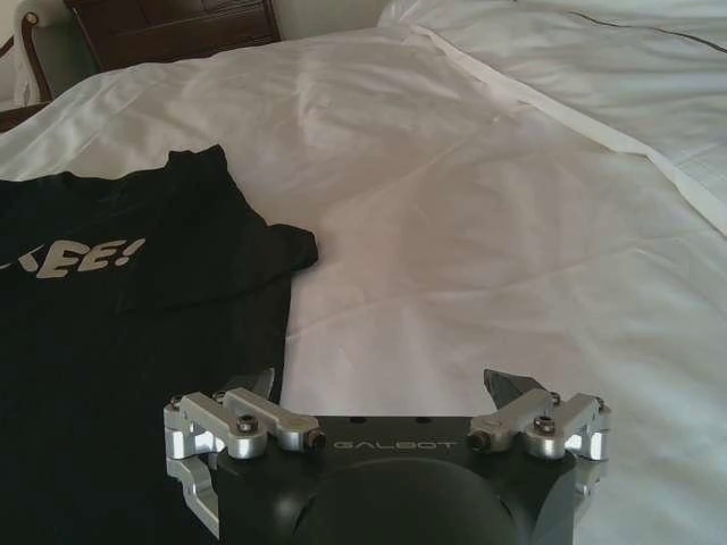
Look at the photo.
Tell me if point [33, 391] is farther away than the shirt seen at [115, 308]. nope
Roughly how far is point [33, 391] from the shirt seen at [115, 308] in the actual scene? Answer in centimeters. It comes to 8.6 cm.
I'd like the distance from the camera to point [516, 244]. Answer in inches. The camera is 13.9 in from point [516, 244].
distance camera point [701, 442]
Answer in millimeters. The depth is 225 mm.
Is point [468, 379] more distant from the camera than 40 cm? nope
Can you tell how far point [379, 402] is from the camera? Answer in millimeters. It's roughly 269 mm from the lens.
